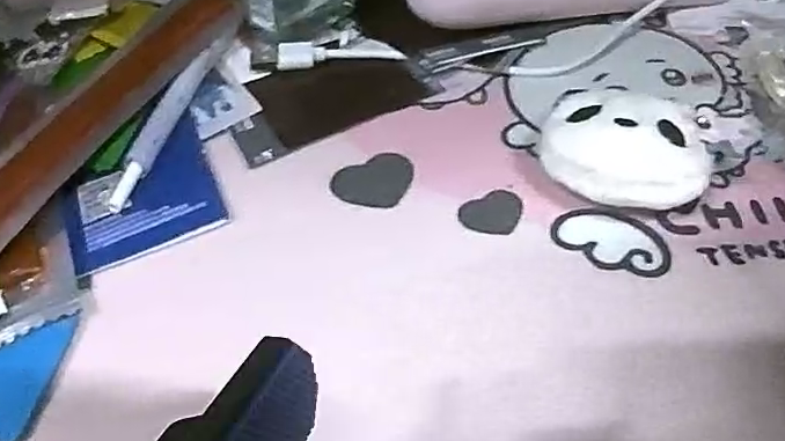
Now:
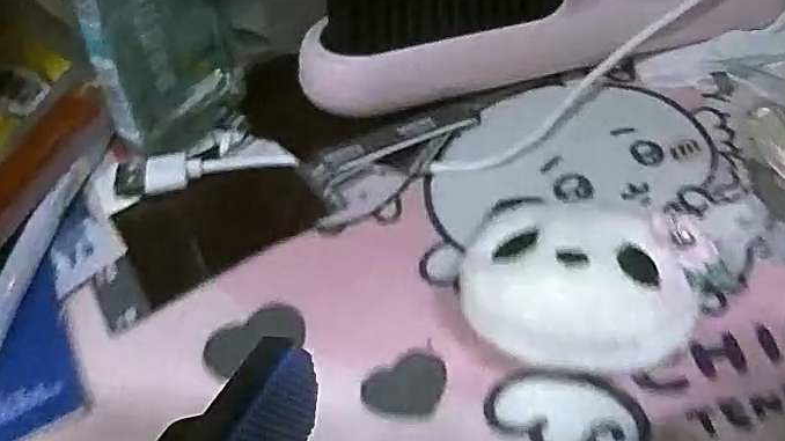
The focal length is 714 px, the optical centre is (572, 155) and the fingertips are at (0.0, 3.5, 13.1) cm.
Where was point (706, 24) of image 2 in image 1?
out of view
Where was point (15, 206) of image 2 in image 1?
[161, 70]
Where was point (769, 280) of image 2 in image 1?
[761, 172]
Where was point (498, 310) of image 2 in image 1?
[569, 156]
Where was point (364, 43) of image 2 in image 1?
out of view
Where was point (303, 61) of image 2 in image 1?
out of view
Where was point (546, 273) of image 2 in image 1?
[607, 132]
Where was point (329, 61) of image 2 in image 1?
out of view
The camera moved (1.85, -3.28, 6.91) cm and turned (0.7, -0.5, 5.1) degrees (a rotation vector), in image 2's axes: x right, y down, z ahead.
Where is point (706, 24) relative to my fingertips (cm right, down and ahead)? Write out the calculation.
Match in image 1: out of view, so can't triangulate
Depth ≈ 26.9 cm
Right of the camera ≈ 5.2 cm
Down from the camera ≈ -5.1 cm
From the fingertips = (right, down, depth) - fingertips = (5.2, -5.1, 26.9) - (0.0, 3.5, 13.1) = (5.2, -8.6, 13.8) cm
If I closed now, would that point be between the fingertips? no
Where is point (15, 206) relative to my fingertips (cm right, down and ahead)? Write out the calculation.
Match in image 1: (161, 70)
Lens distortion: too large to triangulate
Depth ≈ 17.6 cm
Right of the camera ≈ -17.8 cm
Down from the camera ≈ 1.6 cm
From the fingertips = (right, down, depth) - fingertips = (-17.8, 1.6, 17.6) - (0.0, 3.5, 13.1) = (-17.8, -1.9, 4.5) cm
If I closed now, would that point be between the fingertips? no
